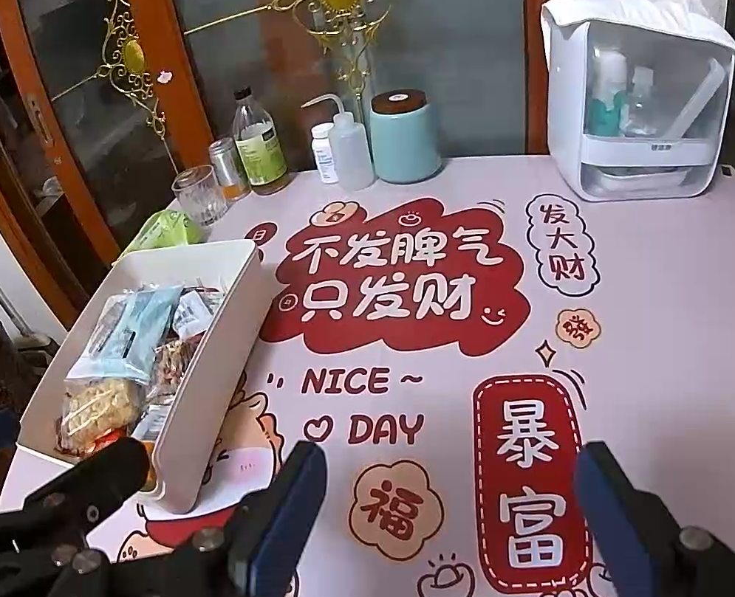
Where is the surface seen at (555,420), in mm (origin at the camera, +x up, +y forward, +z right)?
(-111, 373, 168)

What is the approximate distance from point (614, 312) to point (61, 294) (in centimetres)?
151.1

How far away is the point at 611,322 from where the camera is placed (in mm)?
437

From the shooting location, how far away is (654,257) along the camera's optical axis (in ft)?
1.621

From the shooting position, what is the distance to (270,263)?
2.100 feet

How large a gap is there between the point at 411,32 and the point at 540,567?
756 mm

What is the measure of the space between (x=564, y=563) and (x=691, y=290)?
0.362 metres

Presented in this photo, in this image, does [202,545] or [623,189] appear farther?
[623,189]

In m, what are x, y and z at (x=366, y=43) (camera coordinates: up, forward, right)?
(0.429, 0.679, -0.020)

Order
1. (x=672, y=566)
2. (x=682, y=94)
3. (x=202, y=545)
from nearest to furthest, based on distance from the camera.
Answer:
(x=672, y=566) → (x=202, y=545) → (x=682, y=94)

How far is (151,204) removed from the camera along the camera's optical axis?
102.7cm

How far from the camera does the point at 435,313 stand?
50.1 cm

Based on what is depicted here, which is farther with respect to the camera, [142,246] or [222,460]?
[142,246]

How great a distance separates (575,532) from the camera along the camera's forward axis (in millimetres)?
295

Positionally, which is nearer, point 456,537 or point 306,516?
point 306,516

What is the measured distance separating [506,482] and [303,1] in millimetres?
754

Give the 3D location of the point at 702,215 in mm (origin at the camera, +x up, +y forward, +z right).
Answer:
(137, 534, 492)

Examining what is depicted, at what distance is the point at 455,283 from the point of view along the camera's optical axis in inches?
20.87

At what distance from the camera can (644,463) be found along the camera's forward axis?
0.318 m

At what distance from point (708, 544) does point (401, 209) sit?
637 mm

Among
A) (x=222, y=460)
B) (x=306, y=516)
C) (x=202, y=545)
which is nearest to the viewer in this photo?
(x=202, y=545)

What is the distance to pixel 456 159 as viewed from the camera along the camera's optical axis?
2.476ft

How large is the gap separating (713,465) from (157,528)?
0.532 metres
